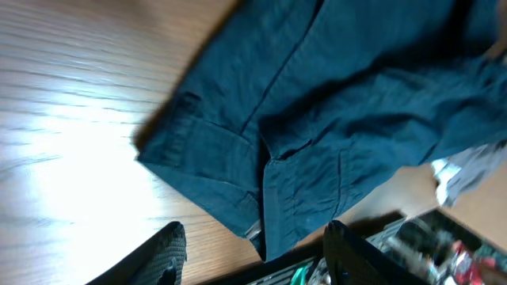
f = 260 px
Quick one: depth of the navy cloth located at (338, 90)?
Answer: 9.6 inches
What's the lateral misalignment of the navy cloth located at (338, 90) relative to the jaws?
Answer: right: 3.1 inches
